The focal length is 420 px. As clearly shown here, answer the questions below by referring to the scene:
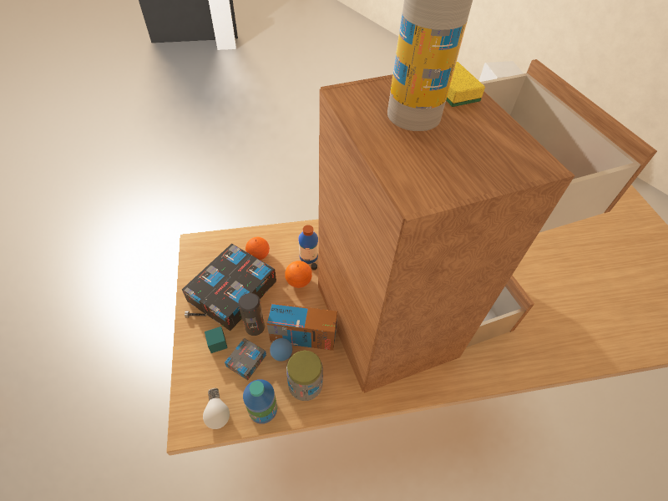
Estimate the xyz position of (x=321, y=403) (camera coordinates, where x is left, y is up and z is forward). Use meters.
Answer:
(0.029, -0.369, 1.011)

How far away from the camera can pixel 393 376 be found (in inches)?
39.89

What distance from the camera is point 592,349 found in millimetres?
1124

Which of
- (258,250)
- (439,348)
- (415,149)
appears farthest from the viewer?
(258,250)

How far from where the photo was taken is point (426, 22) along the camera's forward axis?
53.8 cm

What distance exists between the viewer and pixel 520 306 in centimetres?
105.3

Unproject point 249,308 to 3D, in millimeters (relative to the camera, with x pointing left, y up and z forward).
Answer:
(205, -140, 1014)

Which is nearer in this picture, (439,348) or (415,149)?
(415,149)

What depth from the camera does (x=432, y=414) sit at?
181.2cm

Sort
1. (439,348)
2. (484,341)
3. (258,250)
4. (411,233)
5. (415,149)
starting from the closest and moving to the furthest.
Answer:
(411,233)
(415,149)
(439,348)
(484,341)
(258,250)

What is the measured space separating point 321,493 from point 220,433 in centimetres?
85.6

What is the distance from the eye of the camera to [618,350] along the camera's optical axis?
3.690 ft

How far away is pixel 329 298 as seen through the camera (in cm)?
111.1

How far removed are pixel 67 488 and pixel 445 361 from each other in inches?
60.26

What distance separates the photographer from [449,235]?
0.607m

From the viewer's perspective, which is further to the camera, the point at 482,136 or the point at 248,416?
the point at 248,416

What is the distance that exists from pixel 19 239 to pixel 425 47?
258.3 centimetres

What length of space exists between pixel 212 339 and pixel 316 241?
389 millimetres

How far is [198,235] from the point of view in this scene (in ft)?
4.350

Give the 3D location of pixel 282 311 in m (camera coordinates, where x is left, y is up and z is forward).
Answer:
(0.128, -0.153, 1.046)

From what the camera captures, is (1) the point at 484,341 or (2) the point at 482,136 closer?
(2) the point at 482,136

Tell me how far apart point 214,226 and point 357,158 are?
6.359ft

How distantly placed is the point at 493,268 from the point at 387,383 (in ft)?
1.456
